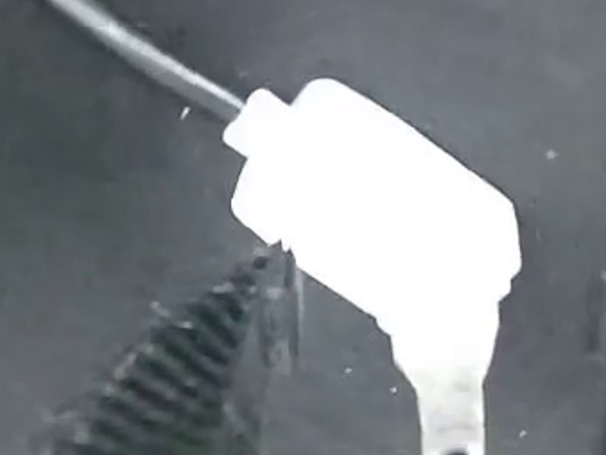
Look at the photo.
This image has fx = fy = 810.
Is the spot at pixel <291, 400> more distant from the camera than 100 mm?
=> Yes.
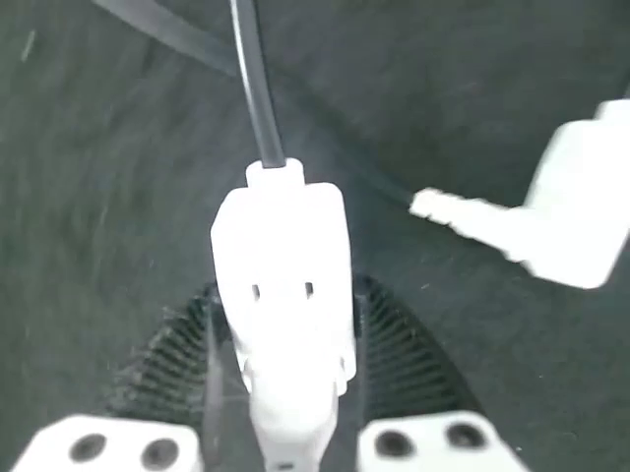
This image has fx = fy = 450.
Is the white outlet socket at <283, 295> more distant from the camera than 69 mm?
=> Yes.
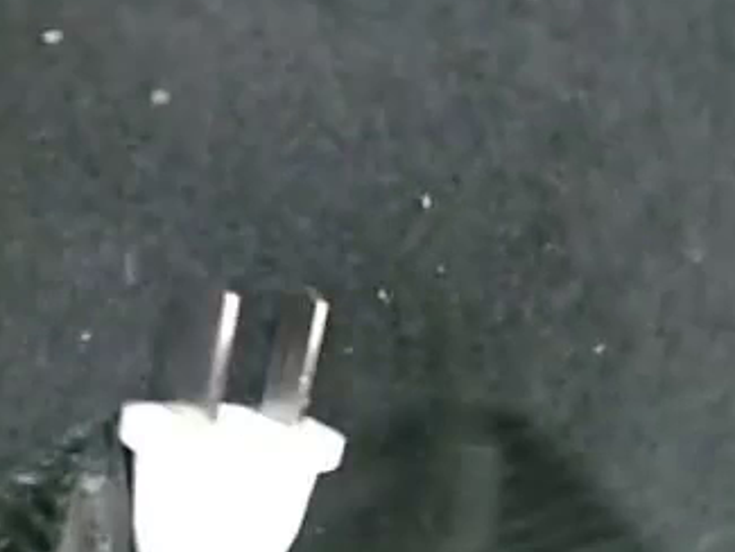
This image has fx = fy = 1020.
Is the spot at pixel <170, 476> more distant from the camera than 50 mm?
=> Yes.
